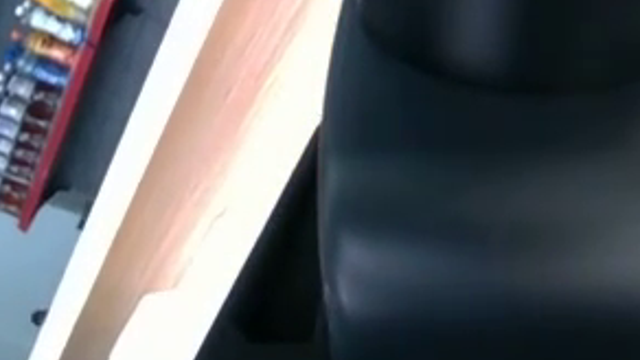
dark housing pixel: (544, 266)
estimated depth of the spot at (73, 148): 2.39 m
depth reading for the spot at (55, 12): 2.08 m
